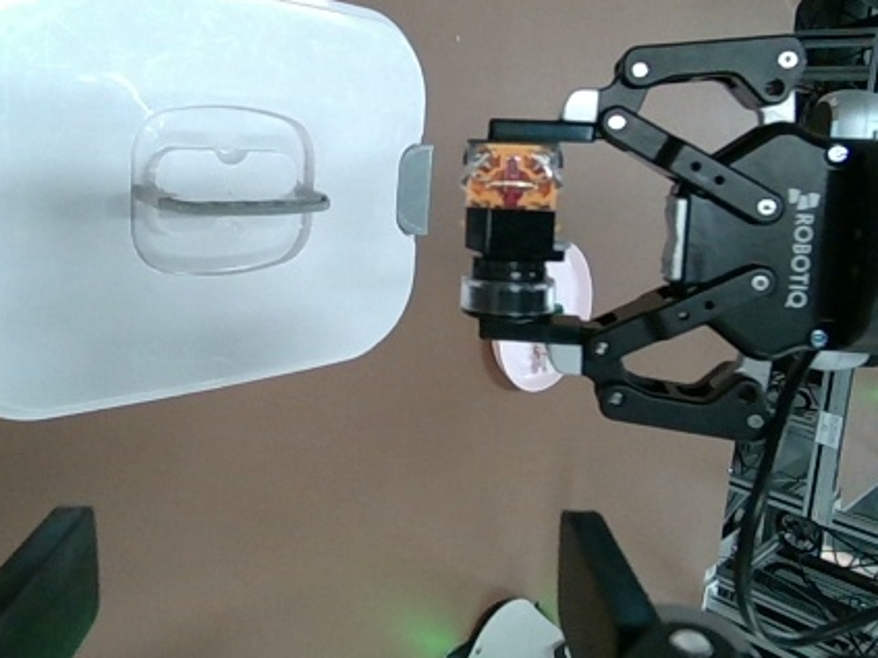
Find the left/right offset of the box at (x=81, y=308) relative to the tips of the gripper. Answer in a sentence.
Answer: Measured left/right from the fingertips, the box at (x=81, y=308) sits 14.5 cm left.
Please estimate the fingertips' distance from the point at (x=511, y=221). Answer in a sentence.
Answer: Right now, the point at (x=511, y=221) is 14.0 cm from the gripper tips.
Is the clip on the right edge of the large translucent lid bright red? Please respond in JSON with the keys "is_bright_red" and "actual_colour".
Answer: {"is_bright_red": false, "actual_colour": "grey"}
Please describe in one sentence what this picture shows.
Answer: A black robotic gripper holds a small object with orange, black and clear parts above a brown surface, beside a large white translucent lid and a partly hidden pale pink dish, with metal framing and cables at the right.
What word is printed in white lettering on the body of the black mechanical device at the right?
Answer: ROBOTIQ
